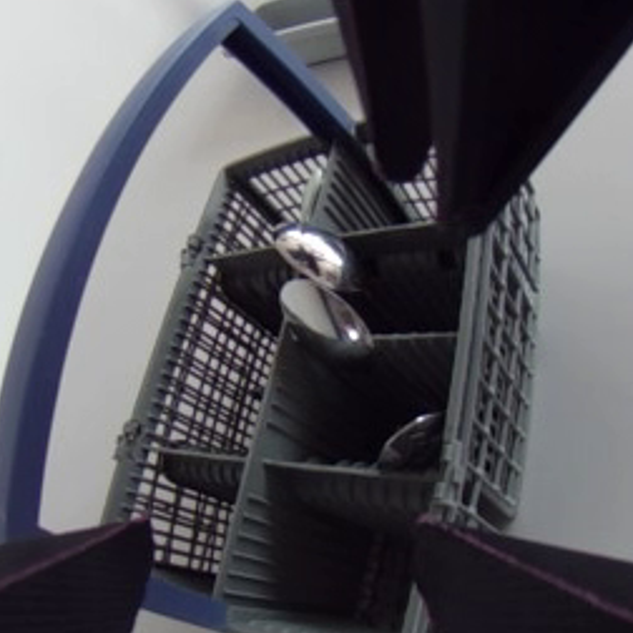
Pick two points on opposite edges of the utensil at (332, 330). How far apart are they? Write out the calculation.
Actual span ~ 4.1 cm
Endpoints: (286, 283), (360, 358)
Apparent span = sqrt((360 - 286)**2 + (358 - 283)**2) = 105 px
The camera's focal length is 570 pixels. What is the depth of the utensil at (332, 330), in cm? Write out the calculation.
Depth = focal length * actual span / apparent span = 570 * 4.1 / 105 = 22.3 cm
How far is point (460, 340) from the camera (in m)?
0.18
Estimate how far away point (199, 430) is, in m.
0.28
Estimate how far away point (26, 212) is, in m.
0.61
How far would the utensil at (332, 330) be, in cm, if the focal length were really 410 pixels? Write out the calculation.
Depth = focal length * actual span / apparent span = 410 * 4.1 / 105 = 16.0 cm
